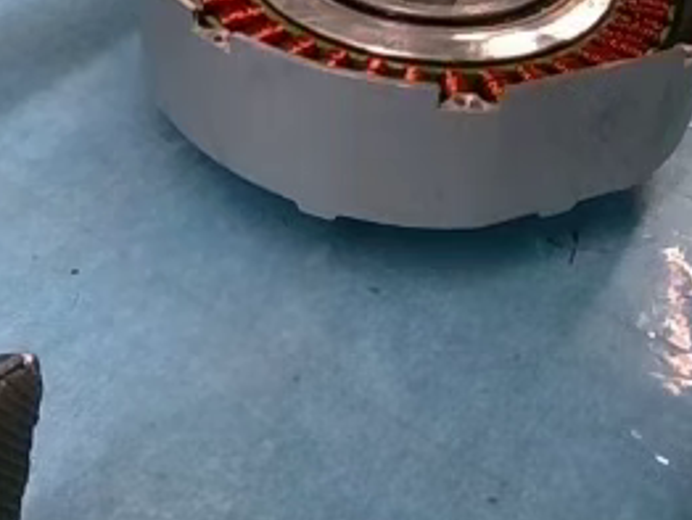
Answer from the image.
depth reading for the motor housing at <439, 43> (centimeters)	13.8
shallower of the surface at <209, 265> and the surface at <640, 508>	surface at <640, 508>
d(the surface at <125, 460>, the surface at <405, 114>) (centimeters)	5.3
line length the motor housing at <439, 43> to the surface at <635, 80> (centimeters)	2.6
